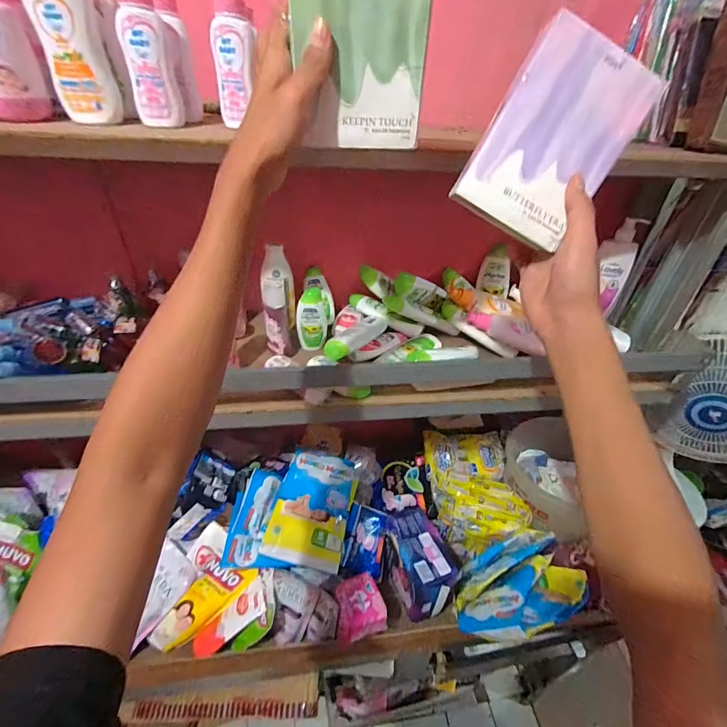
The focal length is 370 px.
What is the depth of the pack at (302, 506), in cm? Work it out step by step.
Opposite edges: (326, 454), (296, 566)
Actual span ~ 22.6 cm
Span in pixels = sqrt((326 - 296)**2 + (566 - 454)**2) = 116 px
Depth = focal length * actual span / span in pixels = 370 * 22.6 / 116 = 72.1 cm
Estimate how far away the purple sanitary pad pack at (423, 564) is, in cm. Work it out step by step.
Opposite edges: (391, 515), (440, 613)
Actual span ~ 21.9 cm
Span in pixels = sqrt((440 - 391)**2 + (613 - 515)**2) = 110 px
Depth = focal length * actual span / span in pixels = 370 * 21.9 / 110 = 73.7 cm
